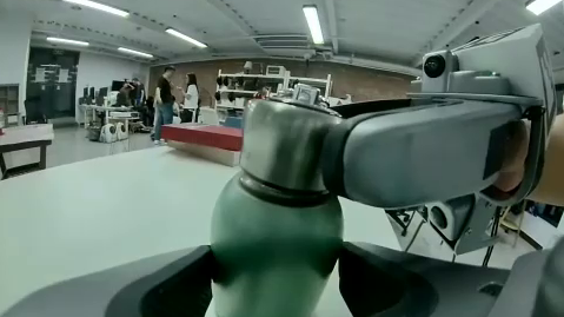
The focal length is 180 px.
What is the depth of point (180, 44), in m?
4.302
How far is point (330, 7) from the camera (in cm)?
210.4
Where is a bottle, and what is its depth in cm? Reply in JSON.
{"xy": [276, 217], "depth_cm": 7.7}
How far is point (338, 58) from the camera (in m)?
3.727
